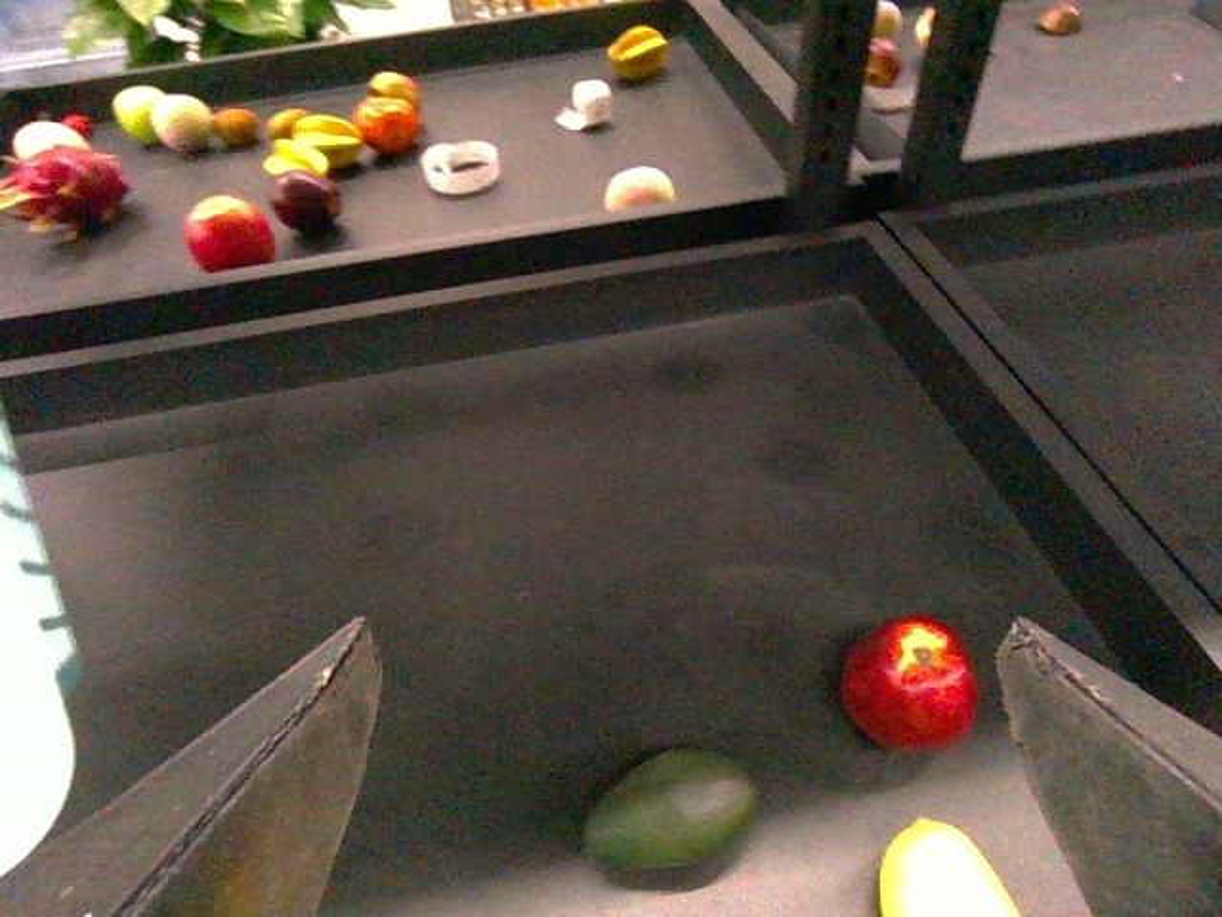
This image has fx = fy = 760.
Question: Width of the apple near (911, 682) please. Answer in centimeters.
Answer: 7.7 cm

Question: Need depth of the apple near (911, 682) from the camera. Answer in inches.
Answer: 17.2 in

